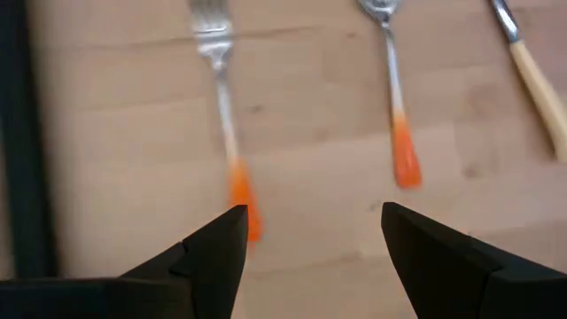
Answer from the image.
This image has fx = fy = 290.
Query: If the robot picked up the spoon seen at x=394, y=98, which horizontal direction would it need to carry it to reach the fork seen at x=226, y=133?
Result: Left.
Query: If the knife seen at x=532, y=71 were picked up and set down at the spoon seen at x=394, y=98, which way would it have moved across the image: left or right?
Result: Left.
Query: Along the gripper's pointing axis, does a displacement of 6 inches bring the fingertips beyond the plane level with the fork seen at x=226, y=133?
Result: Yes.
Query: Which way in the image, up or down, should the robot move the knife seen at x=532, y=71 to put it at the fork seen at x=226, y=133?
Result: Down.
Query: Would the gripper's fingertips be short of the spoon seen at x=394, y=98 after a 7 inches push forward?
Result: No.
